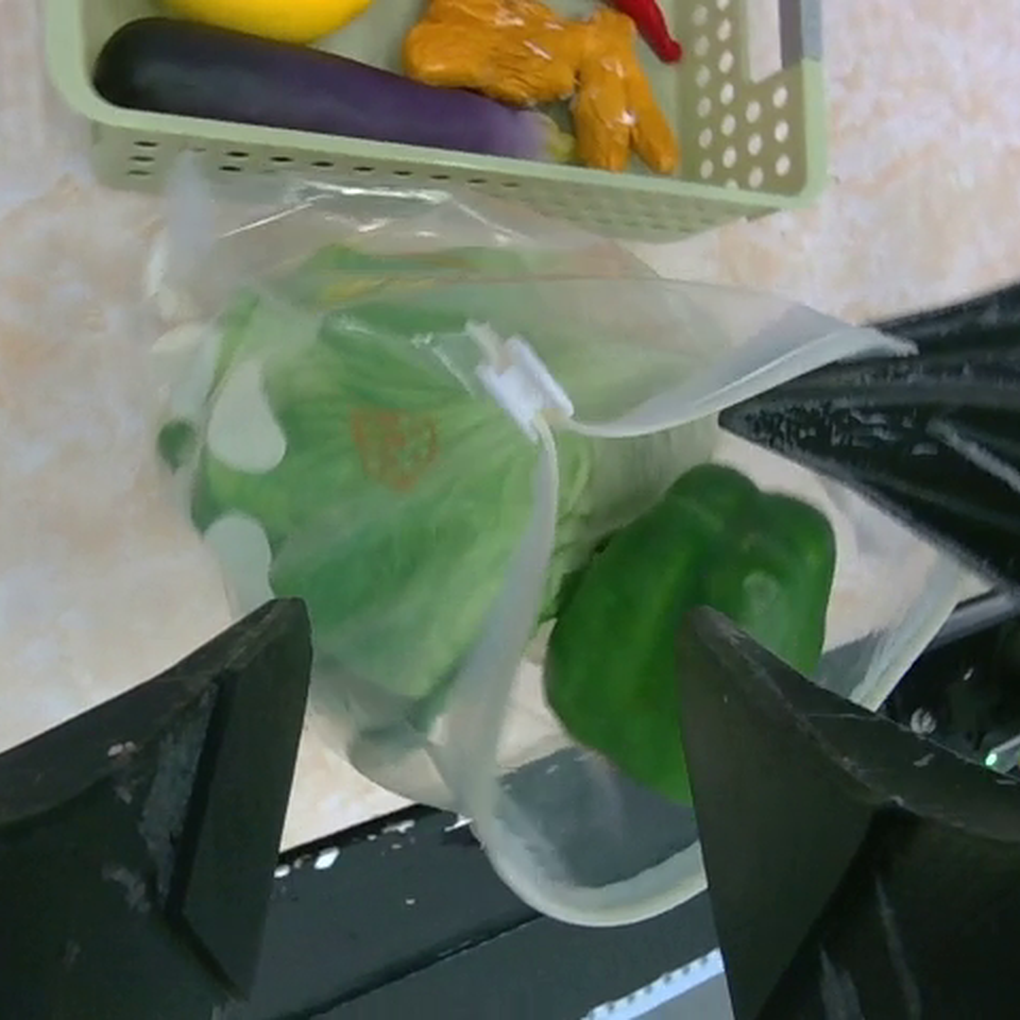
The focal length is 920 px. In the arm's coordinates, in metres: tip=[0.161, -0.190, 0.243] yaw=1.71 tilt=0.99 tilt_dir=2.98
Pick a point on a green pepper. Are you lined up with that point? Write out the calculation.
Green pepper: pixel (729, 547)
Going straight down, the gripper lands at: (239, 588)
Error right in the picture ≈ 0.083 m
Error up in the picture ≈ 0.016 m
Picture right, in the arm's axes = (cos(yaw), sin(yaw)) = (cos(1.71), sin(1.71)) = (-0.139, 0.990)
Picture up, in the arm's axes = (-sin(yaw), cos(yaw)) = (-0.990, -0.139)
Move = error right × picture right + error up × picture up = 0.083 × (-0.139, 0.990) + 0.016 × (-0.990, -0.139) = (-0.027, 0.080) m
Target = tip + move = (0.161, -0.190) + (-0.027, 0.080) = (0.134, -0.110) m
Length of the move = √((-0.027)² + 0.080²) = 0.084 m
Lined up (within 0.02 m)? 0.084 ≥ 0.02, so no
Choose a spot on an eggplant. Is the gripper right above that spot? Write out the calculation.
Eggplant: pixel (185, 69)
Going straight down, the gripper lands at: (239, 588)
Error right in the picture ≈ -0.030 m
Error up in the picture ≈ 0.179 m
Picture right, in the arm's axes = (cos(yaw), sin(yaw)) = (cos(1.71), sin(1.71)) = (-0.139, 0.990)
Picture up, in the arm's axes = (-sin(yaw), cos(yaw)) = (-0.990, -0.139)
Move = error right × picture right + error up × picture up = -0.030 × (-0.139, 0.990) + 0.179 × (-0.990, -0.139) = (-0.173, -0.055) m
Target = tip + move = (0.161, -0.190) + (-0.173, -0.055) = (-0.012, -0.245) m
Length of the move = √((-0.173)² + (-0.055)²) = 0.182 m
Lined up (within 0.02 m)? 0.182 ≥ 0.02, so no
